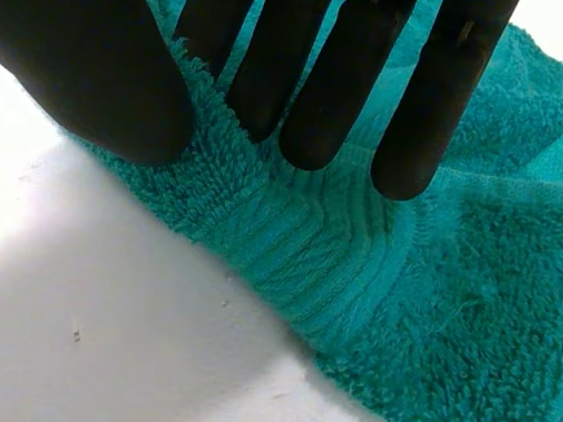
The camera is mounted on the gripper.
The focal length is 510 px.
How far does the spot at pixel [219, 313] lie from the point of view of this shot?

About 124 millimetres

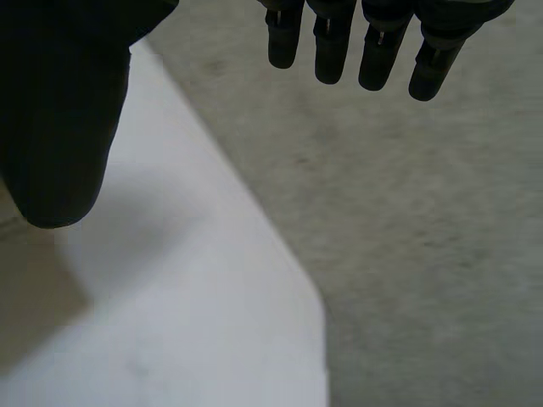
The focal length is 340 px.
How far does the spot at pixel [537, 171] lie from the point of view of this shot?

About 501 millimetres

